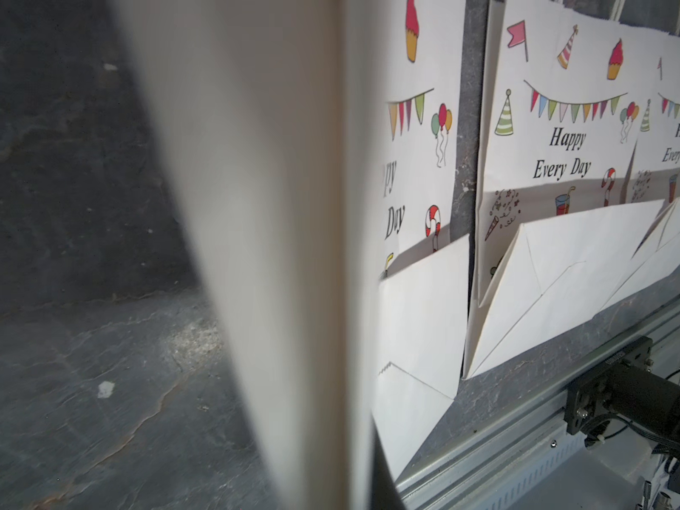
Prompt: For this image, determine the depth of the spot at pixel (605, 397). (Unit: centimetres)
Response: 37.3

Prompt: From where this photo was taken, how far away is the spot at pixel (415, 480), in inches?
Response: 9.9

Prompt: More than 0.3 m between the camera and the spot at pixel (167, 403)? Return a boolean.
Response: False

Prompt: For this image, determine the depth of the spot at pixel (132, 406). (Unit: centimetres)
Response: 14.1

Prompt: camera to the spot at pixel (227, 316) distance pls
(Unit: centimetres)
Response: 15.1

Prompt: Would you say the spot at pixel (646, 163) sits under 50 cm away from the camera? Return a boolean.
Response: True

